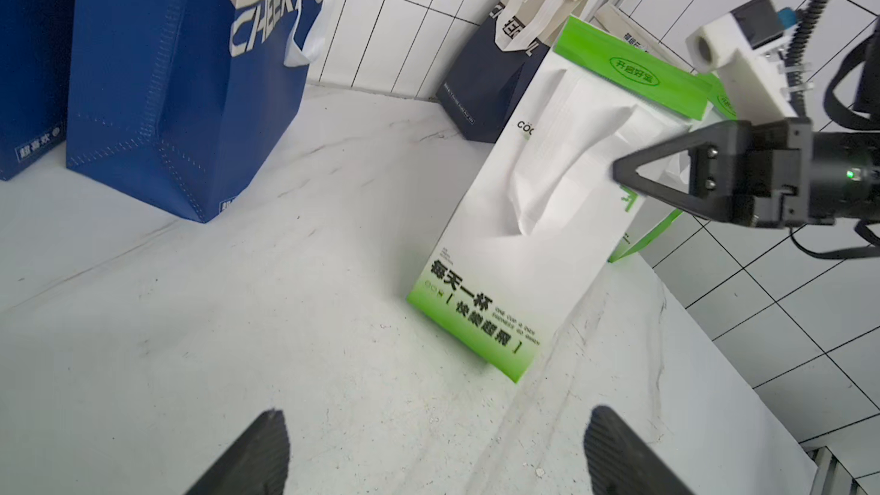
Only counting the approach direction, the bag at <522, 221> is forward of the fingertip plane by 22.4cm.
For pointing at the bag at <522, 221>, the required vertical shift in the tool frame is down.
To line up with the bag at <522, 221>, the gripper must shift right.
